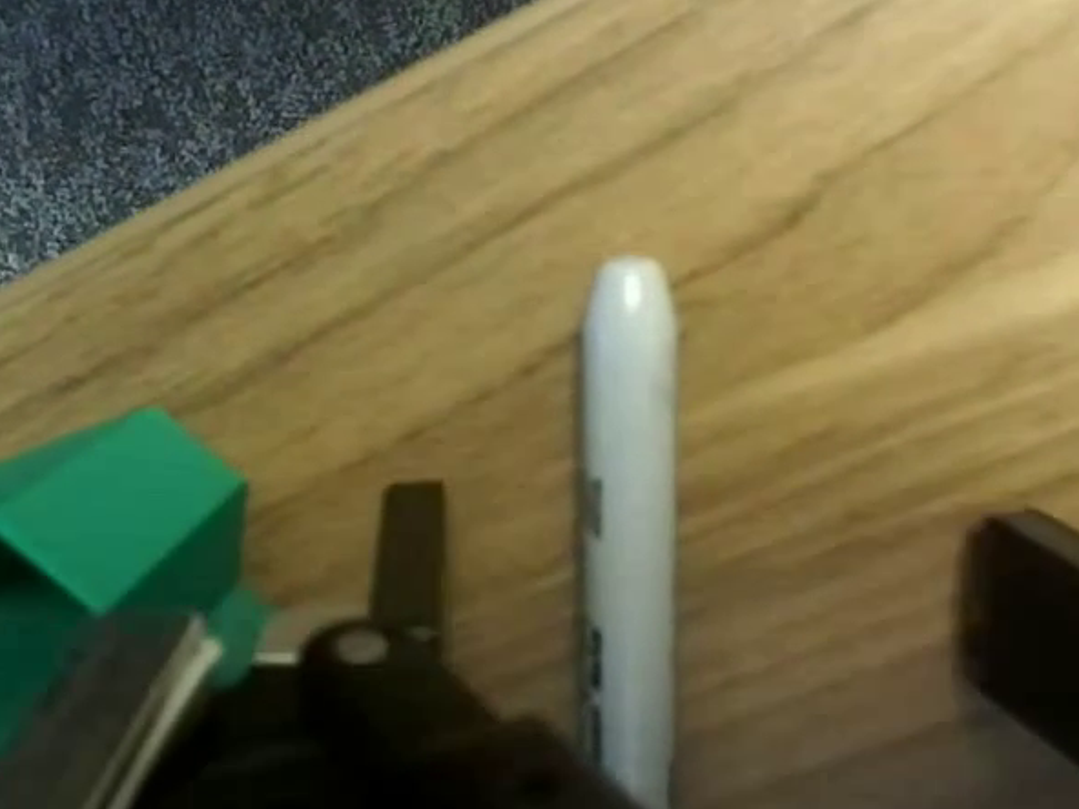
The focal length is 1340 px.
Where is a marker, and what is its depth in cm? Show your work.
Pixel: (626, 321)
Edge pixels: (579, 539), (674, 540)
Size in the image = √((674 − 579)² + (540 − 539)²) = 95 px
Actual size ≈ 1.2 cm
Distance from the camera = focal length × actual size ÷ size in the image = 1340 × 1.2 ÷ 95 = 16.9 cm
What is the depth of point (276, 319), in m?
0.175
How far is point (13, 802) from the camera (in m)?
0.097
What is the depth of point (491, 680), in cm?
18.3
